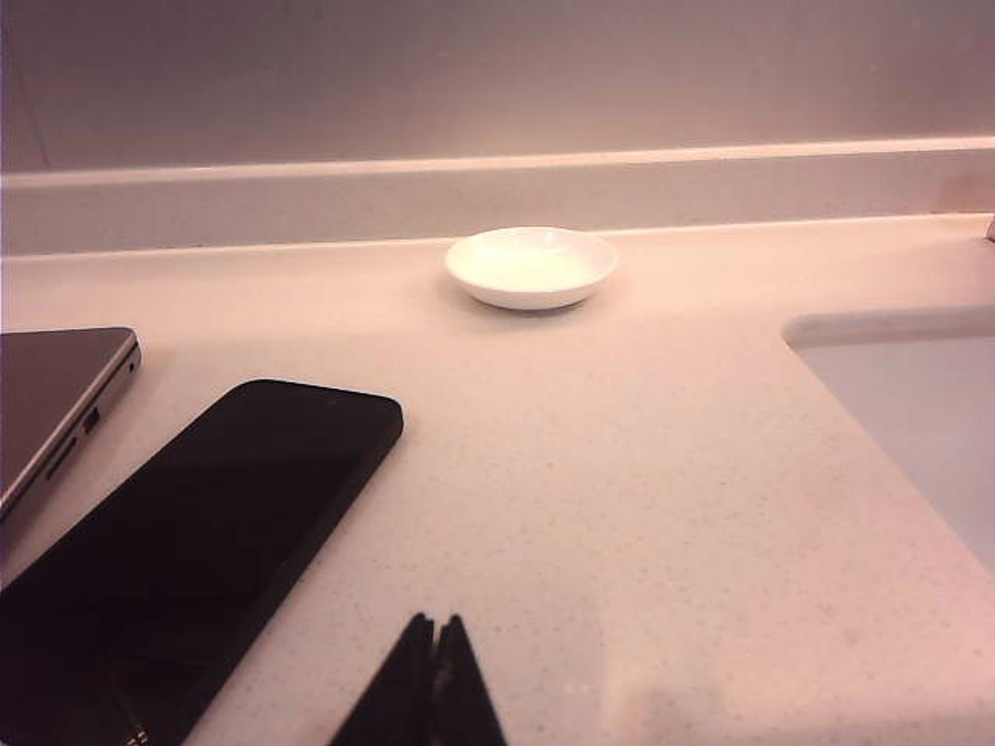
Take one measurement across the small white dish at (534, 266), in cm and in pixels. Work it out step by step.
Real span ≈ 9.7 cm
Edge pixels: (446, 269), (614, 269)
Span in pixels = 614 - 446 = 168 px
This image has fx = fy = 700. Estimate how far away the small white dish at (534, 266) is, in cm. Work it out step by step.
Distance from the camera = focal length · real span / span in pixels = 700 · 9.7 / 168 = 40.4 cm
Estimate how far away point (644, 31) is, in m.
0.467
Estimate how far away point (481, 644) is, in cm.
20.7
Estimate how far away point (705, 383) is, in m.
0.334
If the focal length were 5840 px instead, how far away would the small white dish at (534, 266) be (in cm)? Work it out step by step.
Distance from the camera = focal length · real span / span in pixels = 5840 · 9.7 / 168 = 337.2 cm
